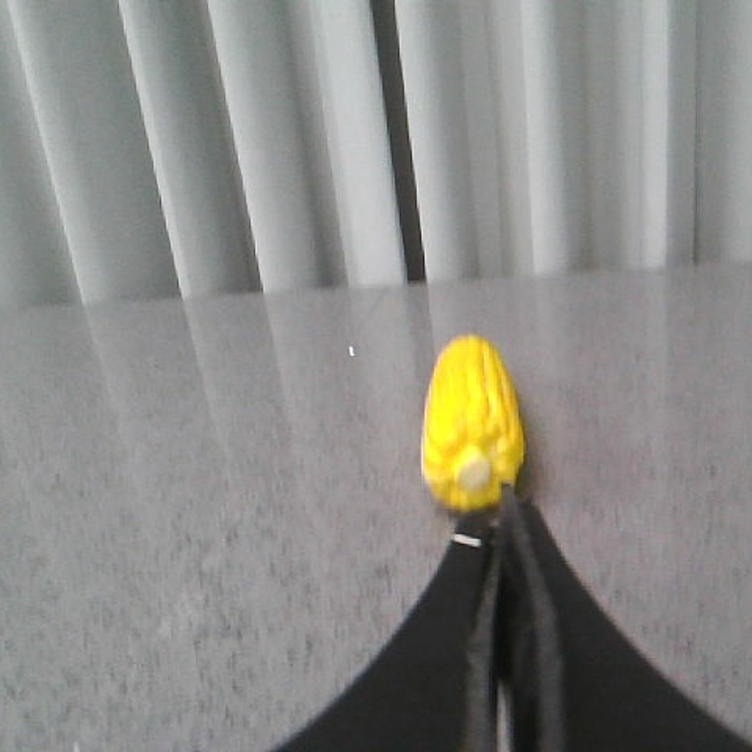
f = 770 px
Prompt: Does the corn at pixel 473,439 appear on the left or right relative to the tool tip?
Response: left

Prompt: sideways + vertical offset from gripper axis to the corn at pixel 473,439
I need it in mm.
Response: left: 11; down: 84

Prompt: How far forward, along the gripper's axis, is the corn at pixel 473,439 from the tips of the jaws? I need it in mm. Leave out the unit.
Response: 212

